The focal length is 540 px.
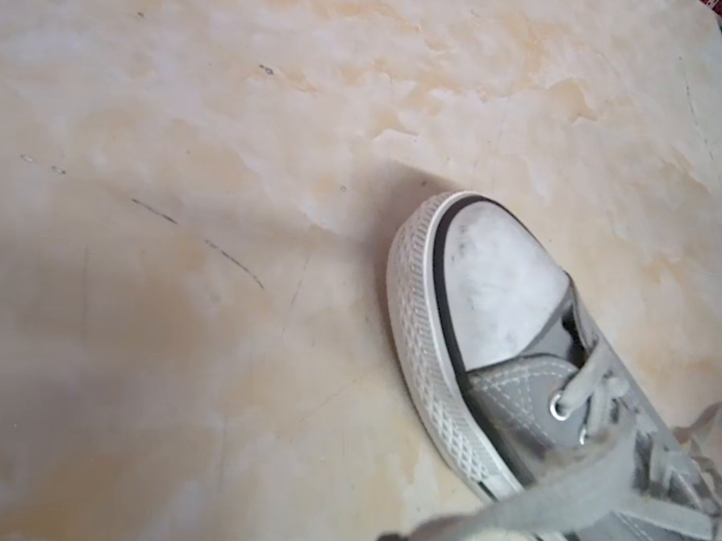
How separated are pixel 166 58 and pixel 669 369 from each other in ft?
0.922

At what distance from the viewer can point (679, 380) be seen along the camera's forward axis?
288 millimetres

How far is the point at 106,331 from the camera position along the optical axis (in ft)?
0.526

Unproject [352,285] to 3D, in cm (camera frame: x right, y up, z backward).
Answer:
(-0.2, -0.5, -20.4)

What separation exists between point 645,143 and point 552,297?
0.726 ft

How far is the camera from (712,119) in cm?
42.1

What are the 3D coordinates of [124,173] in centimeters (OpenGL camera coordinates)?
(-7.2, 2.8, -17.6)

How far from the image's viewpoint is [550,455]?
0.176m

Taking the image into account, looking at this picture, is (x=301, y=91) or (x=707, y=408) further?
(x=707, y=408)

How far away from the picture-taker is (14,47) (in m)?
0.172

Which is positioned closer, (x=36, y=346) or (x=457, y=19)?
(x=36, y=346)

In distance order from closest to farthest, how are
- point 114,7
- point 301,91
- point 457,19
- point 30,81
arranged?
point 30,81 < point 114,7 < point 301,91 < point 457,19

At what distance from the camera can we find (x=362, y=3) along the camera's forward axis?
0.836 feet

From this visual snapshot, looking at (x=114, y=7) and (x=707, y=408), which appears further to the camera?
(x=707, y=408)

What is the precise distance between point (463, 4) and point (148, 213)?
8.27 inches

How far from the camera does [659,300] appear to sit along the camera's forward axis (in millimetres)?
301

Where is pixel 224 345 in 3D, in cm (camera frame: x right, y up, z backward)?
(-4.1, -2.2, -17.5)

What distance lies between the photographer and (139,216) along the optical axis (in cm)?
17.4

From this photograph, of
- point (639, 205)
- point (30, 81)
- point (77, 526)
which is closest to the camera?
point (77, 526)

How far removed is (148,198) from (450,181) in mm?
129

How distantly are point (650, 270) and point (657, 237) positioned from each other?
0.026 metres

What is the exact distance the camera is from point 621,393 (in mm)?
187

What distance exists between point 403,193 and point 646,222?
0.600 feet
